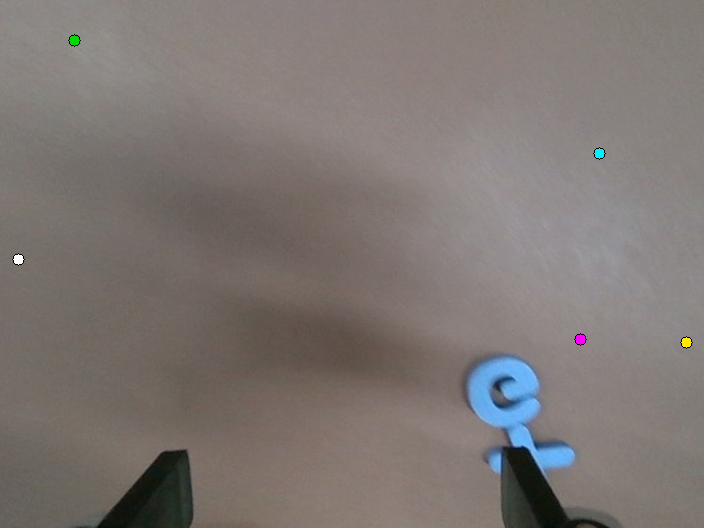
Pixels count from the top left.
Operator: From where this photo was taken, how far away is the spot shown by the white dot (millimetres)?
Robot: 259
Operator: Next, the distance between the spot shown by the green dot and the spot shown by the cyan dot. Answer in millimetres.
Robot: 243
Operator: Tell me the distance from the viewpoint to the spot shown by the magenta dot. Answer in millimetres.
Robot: 241
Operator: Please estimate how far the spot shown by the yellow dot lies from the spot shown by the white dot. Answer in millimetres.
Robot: 319
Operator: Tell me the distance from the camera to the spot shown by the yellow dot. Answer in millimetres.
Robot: 236
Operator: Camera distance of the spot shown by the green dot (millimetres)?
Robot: 244
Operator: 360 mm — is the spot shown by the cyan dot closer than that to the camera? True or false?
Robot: true
